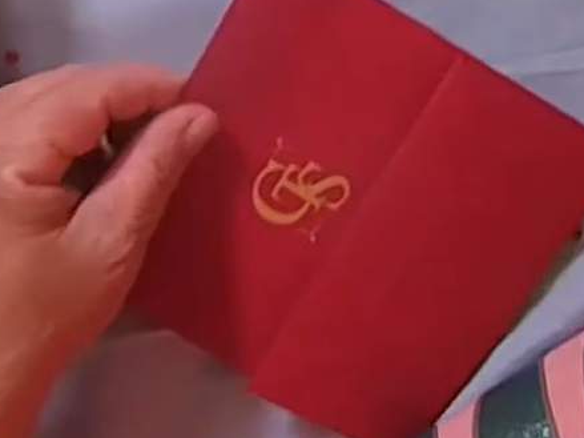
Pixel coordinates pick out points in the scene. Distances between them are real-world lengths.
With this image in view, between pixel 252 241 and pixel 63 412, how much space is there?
0.356 ft

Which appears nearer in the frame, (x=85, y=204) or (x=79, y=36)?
(x=85, y=204)

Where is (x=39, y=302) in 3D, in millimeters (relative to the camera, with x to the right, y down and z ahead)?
(-72, 24, 269)

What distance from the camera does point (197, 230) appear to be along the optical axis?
1.052ft

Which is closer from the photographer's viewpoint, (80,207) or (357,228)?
(80,207)

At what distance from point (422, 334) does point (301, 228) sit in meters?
0.059

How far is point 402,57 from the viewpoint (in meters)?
0.289

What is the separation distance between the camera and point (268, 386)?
326mm

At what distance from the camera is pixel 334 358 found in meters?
0.328

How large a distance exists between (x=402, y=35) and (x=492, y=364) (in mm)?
122

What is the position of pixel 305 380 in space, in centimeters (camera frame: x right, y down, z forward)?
(0.5, 5.7, 32.9)

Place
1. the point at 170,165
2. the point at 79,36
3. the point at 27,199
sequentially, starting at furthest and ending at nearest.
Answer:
the point at 79,36, the point at 170,165, the point at 27,199

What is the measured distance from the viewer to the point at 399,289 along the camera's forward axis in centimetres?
32.1

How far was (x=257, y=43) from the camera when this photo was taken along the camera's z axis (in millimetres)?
293

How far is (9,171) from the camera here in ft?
0.857

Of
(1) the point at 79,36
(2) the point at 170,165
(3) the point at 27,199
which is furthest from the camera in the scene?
(1) the point at 79,36

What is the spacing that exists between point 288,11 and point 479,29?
3.08 inches

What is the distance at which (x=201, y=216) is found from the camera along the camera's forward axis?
0.318 metres

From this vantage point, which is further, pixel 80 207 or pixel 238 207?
pixel 238 207

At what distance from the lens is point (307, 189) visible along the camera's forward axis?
0.313m

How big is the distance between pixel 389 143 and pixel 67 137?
0.335ft

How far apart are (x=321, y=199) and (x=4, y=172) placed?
104 mm

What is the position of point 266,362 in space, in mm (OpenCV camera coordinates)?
(-9, 50, 325)
